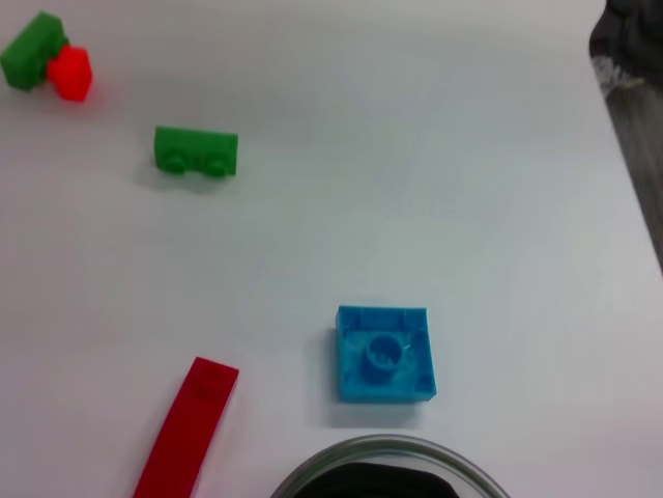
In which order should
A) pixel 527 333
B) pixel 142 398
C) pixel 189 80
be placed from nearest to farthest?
pixel 142 398 < pixel 527 333 < pixel 189 80

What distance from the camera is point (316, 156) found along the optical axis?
0.266 m

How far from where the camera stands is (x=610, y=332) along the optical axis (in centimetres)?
24.4

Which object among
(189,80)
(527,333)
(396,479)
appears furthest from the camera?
(189,80)

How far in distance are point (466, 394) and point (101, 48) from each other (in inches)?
8.31

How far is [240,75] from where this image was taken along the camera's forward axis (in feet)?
0.929

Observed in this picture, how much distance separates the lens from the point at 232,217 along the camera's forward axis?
0.246m

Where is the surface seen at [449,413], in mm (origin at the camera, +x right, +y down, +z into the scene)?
(43, 55, 219)

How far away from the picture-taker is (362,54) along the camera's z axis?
0.301 m

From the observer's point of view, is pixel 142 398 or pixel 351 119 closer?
pixel 142 398

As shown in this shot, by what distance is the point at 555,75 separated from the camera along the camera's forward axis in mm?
314

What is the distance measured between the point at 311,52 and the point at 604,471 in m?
0.212

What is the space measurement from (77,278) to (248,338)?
64mm

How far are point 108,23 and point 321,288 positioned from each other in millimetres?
160

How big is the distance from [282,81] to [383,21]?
6.9 centimetres

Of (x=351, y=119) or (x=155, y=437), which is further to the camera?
(x=351, y=119)

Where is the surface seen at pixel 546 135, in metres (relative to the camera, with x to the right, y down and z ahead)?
(0.102, -0.054, 0.292)

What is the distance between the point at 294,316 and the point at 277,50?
5.31 inches

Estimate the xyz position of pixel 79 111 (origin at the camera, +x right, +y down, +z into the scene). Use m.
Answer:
(-0.100, -0.058, 0.261)

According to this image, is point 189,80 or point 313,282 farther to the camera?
point 189,80

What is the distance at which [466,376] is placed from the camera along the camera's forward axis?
0.227 m

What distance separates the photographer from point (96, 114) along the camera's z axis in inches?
10.27

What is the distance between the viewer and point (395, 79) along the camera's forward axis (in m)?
0.296
